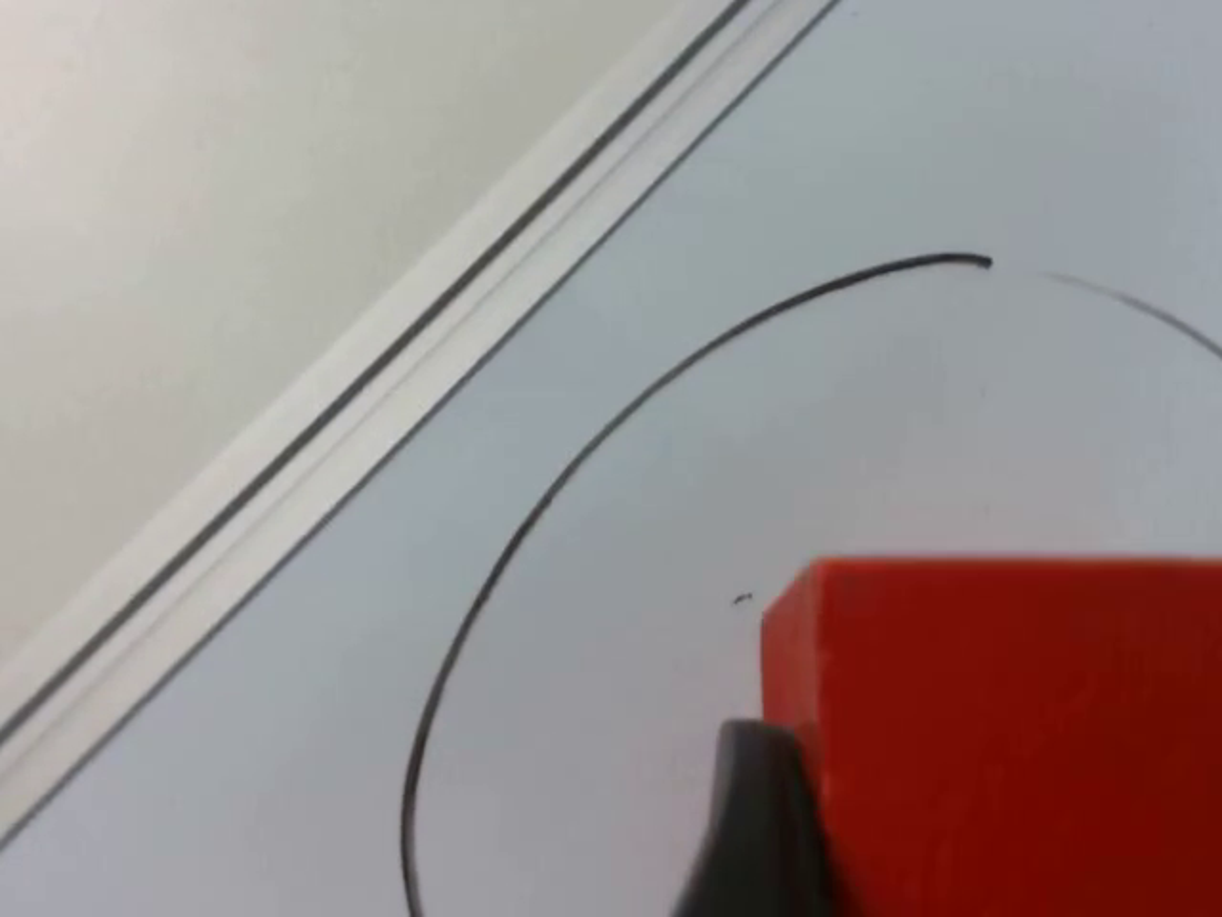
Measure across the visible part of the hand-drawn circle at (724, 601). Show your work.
Real span ≈ 12.7 cm
Opposite edges: (404, 812), (1163, 315)
Span in the image = √((1163 − 404)² + (812 − 315)²) = 907 px
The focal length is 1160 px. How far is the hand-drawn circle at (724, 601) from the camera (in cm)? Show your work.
Depth = focal length × real span / span in the image = 1160 × 12.7 / 907 = 16.2 cm
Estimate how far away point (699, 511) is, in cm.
16.3
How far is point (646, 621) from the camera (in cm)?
15.9
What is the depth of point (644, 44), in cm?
18.1
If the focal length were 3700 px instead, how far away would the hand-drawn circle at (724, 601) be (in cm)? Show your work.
Depth = focal length × real span / span in the image = 3700 × 12.7 / 907 = 51.8 cm
